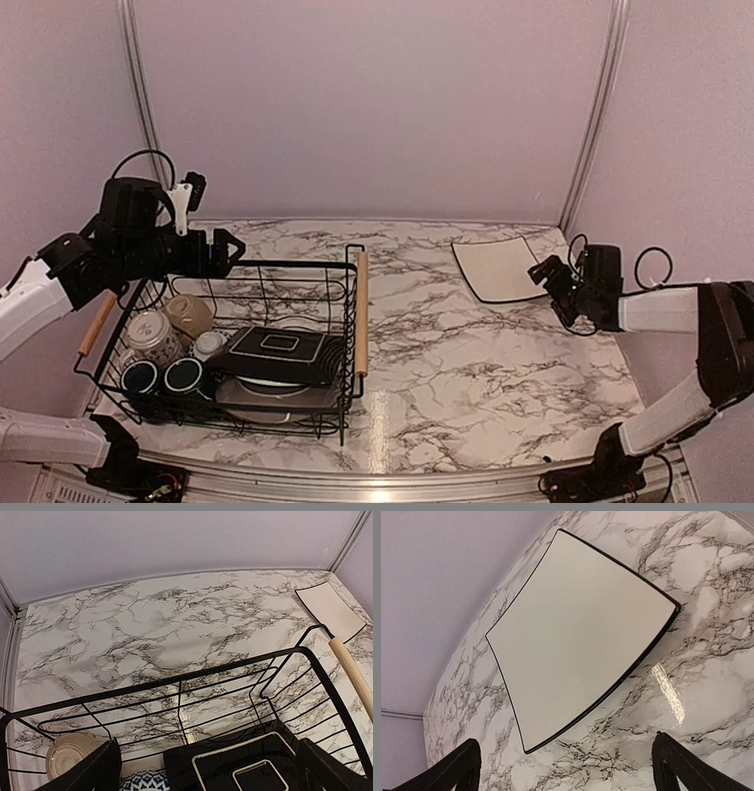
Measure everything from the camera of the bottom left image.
Question: How far does the black plate at [252, 765] sit from the gripper fingertips? Answer in centimetres. Return JSON.
Answer: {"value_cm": 20.0}

